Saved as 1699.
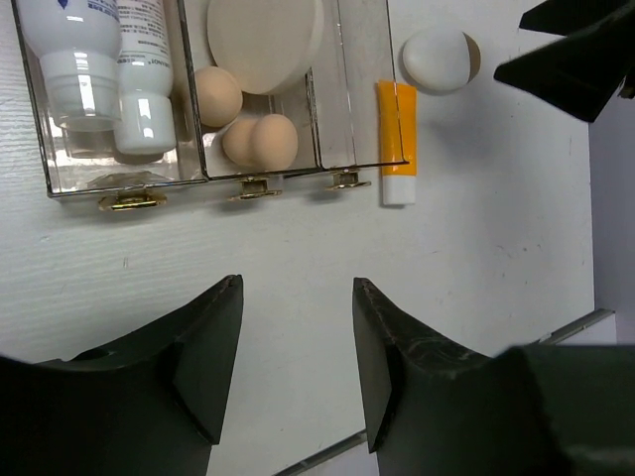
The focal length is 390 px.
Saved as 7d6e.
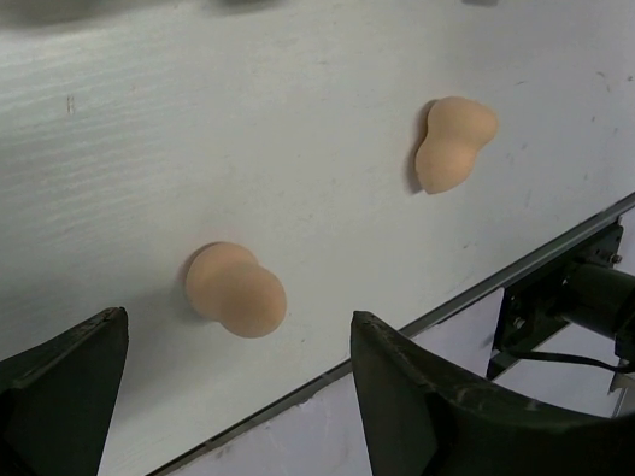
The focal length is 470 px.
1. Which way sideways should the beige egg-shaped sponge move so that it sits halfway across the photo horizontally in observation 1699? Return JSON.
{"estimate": "right"}
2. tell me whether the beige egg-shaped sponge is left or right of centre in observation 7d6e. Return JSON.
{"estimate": "right"}
